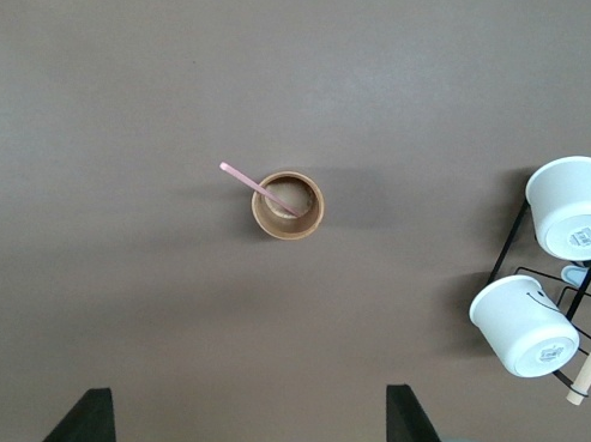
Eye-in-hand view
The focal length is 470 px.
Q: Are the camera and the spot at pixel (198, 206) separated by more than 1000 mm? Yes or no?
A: No.
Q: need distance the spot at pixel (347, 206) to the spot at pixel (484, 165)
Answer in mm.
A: Roughly 196 mm.
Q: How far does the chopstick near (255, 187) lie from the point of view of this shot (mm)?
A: Roughly 507 mm.
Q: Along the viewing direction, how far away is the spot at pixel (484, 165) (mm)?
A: Roughly 641 mm.
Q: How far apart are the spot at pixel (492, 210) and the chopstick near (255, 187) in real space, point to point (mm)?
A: Roughly 348 mm.
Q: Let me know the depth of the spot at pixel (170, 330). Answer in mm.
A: Roughly 687 mm.
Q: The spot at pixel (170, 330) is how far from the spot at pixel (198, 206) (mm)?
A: Roughly 193 mm.
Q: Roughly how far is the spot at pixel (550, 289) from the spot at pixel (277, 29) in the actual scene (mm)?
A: Roughly 522 mm.
